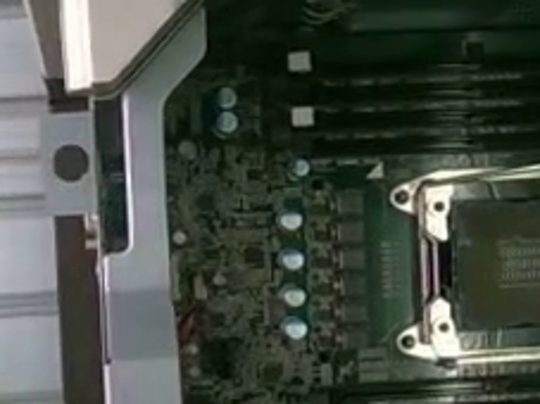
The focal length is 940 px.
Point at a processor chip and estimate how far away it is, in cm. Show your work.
Location: (526, 253)
Edges: (525, 200), (525, 326)
Apparent size = 326 − 200 = 126 px
Actual size ≈ 4.9 cm
Distance = focal length × actual size ÷ apparent size = 940 × 4.9 ÷ 126 = 36.6 cm
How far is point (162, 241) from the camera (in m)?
0.23
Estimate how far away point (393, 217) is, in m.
0.36
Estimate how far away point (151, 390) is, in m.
0.21
